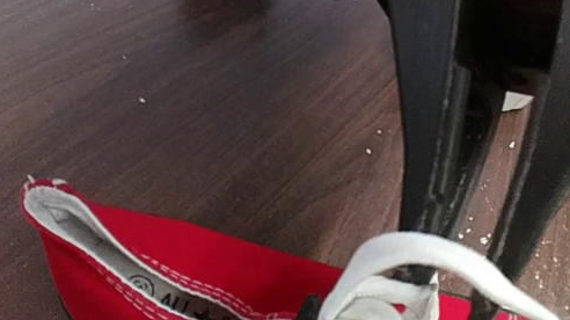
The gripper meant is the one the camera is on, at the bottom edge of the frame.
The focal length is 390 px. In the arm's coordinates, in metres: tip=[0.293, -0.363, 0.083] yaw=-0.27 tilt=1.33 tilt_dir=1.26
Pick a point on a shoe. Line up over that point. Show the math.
Shoe: pixel (174, 298)
Going straight down, the gripper lands at: (331, 312)
Offset right in the image ≈ -0.045 m
Offset up in the image ≈ 0.004 m
Image right, in the arm's axes = (cos(yaw), sin(yaw)) = (cos(-0.27), sin(-0.27)) = (0.964, -0.267)
Image up, in the arm's axes = (-sin(yaw), cos(yaw)) = (0.267, 0.964)
Move = offset right × image right + offset up × image up = -0.045 × (0.964, -0.267) + 0.004 × (0.267, 0.964) = (-0.042, 0.016) m
Target = tip + move = (0.293, -0.363) + (-0.042, 0.016) = (0.251, -0.347) m
Distance to move = √((-0.042)² + 0.016²) = 0.045 m
Lined up before the move (within 0.02 m)? 0.045 ≥ 0.02, so no
